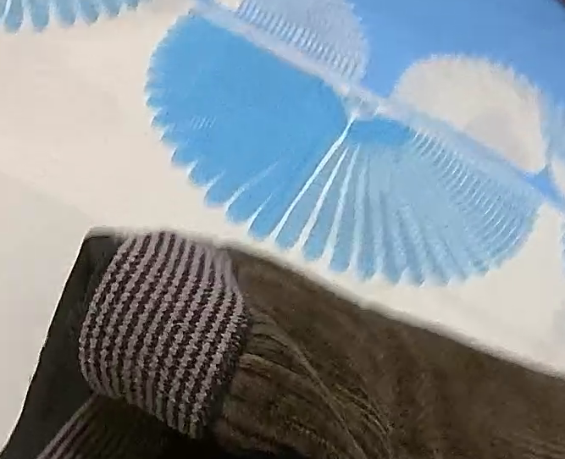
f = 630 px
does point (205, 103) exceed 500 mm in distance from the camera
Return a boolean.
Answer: false
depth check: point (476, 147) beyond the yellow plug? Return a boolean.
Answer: not in this picture
